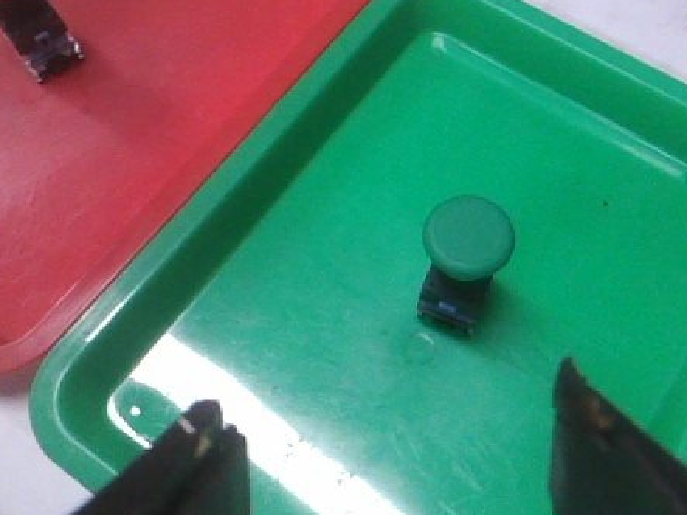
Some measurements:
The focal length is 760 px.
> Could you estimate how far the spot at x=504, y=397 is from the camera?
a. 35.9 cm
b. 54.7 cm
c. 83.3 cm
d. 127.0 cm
a
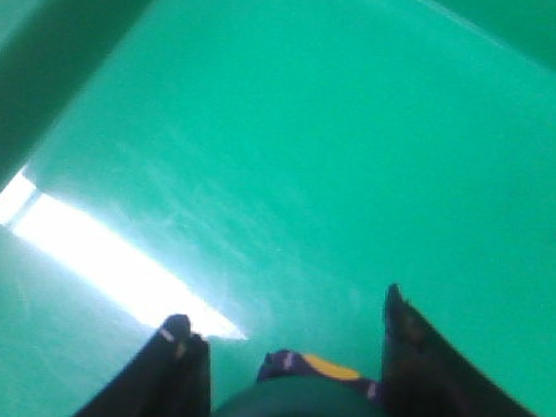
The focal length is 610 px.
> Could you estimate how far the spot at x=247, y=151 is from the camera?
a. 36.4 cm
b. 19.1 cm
b
